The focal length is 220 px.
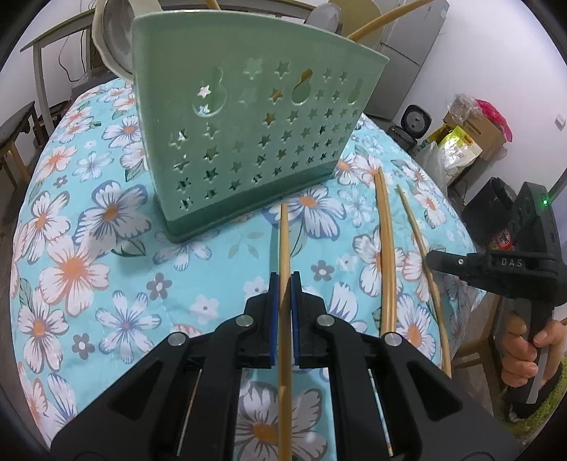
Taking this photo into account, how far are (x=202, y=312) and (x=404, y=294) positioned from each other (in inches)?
6.32

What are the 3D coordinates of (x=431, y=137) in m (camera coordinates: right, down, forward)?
(1.340, -0.803, 1.545)

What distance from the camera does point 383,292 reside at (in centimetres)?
15.8

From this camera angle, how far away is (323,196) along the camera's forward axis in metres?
0.20

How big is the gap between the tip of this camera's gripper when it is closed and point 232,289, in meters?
0.03

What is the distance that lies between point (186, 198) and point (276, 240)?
7.1cm

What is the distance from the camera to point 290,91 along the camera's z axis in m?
0.11

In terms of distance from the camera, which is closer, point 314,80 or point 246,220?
point 314,80

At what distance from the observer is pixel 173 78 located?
0.06m

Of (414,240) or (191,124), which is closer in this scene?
(191,124)

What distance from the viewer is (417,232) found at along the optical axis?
8.34 inches

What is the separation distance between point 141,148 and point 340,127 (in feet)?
0.65

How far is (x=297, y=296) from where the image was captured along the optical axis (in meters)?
0.10

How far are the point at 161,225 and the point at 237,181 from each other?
0.219 feet

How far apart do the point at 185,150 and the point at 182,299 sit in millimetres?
87

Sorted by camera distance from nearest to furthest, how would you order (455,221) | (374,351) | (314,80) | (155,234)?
(374,351) < (314,80) < (155,234) < (455,221)

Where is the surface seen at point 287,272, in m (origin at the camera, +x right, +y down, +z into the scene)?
(0.002, 0.027, 0.125)

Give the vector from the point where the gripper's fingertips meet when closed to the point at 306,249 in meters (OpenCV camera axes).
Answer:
(0.017, -0.017, 0.034)

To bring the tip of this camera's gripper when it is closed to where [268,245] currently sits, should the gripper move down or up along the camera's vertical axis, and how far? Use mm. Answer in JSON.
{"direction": "up", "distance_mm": 21}

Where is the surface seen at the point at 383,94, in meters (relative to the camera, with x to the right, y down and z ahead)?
(0.927, -1.235, 1.633)

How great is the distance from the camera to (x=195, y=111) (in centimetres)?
8.5

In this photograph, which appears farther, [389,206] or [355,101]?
[389,206]

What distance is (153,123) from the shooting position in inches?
2.96

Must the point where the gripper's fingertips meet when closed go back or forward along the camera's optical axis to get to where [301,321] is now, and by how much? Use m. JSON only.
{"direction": "back", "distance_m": 0.051}

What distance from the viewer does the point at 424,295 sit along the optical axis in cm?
16.7

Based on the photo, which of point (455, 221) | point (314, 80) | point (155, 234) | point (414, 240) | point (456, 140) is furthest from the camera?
point (456, 140)

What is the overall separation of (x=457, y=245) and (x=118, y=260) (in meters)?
0.37
